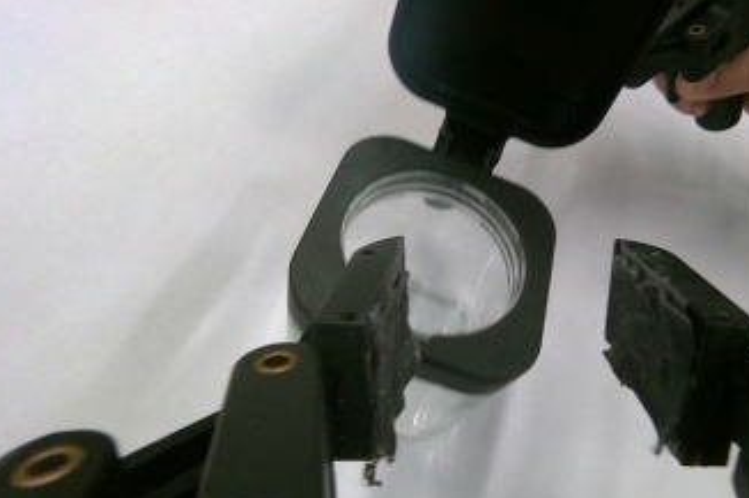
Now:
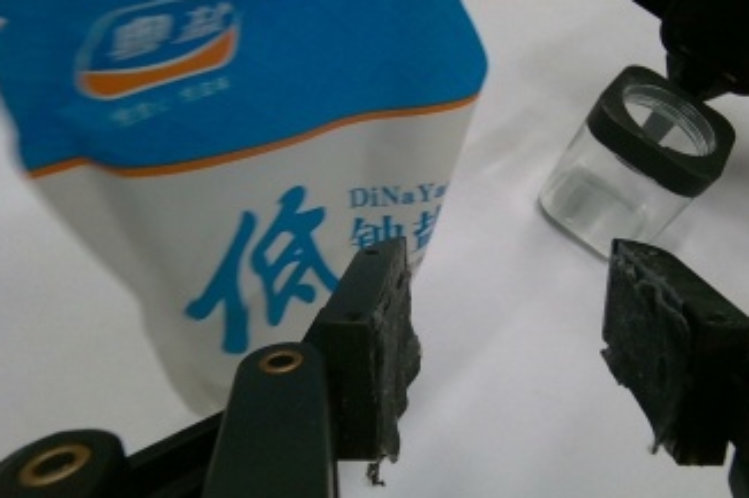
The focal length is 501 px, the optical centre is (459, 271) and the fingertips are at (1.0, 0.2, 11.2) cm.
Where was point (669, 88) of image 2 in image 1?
[442, 158]
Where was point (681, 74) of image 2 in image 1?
[449, 130]
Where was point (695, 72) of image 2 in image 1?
[475, 120]
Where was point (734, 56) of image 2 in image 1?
[532, 84]
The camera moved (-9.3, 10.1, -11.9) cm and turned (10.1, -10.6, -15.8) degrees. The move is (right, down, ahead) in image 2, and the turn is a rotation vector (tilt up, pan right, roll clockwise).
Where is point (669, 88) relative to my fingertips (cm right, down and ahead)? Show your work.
Same point in image 1: (442, 158)
Lens distortion: small
With the camera's turn undone = (442, 158) rotated by (-10.1, 10.6, 15.8) degrees = (553, 259)
Disparity in y = 259 − 88 = 171 px
Pixels from centre = 259 − 271 = -12 px
Depth = (focal length × move down − pixels from centre × move ahead) / disparity = (501 × 10.1 − (-12) × (-11.9)) / 171 = (5060.1 − 142.8) / 171 = 4917.3 / 171 = 28.8 cm
Right of the camera ≈ 12.2 cm
Down from the camera ≈ -10.6 cm
Offset = (right, down, depth) − fingertips = (12.2, -10.6, 28.8) − (1.0, 0.2, 11.2) = (11.2, -10.8, 17.6) cm
Would the fingertips close on that exact spot? no
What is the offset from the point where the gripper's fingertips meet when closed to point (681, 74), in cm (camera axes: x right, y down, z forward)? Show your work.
Same point in image 1: (449, 130)
Lens distortion: small
With the camera's turn undone = (449, 130) rotated by (-10.1, 10.6, 15.8) degrees = (567, 234)
Disparity in y = 234 − 74 = 160 px
Pixels from centre = 234 − 271 = -37 px
Depth = (focal length × move down − pixels from centre × move ahead) / disparity = (501 × 10.1 − (-37) × (-11.9)) / 160 = (5060.1 − 440.3) / 160 = 4619.8 / 160 = 28.9 cm
Right of the camera ≈ 12.9 cm
Down from the camera ≈ -11.5 cm
Offset = (right, down, depth) − fingertips = (12.9, -11.5, 28.9) − (1.0, 0.2, 11.2) = (11.9, -11.7, 17.7) cm
Would the fingertips close on that exact spot? no
